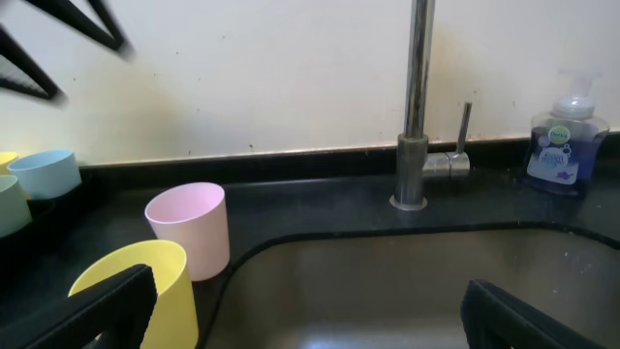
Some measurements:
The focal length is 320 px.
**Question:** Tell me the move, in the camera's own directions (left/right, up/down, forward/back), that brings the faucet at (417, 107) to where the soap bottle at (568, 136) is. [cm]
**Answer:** Right: 19.7 cm, down: 3.0 cm, forward: 2.3 cm.

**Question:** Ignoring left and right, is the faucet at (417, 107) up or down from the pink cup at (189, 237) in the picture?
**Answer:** Up.

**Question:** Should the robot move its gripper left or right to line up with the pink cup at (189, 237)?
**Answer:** Left.

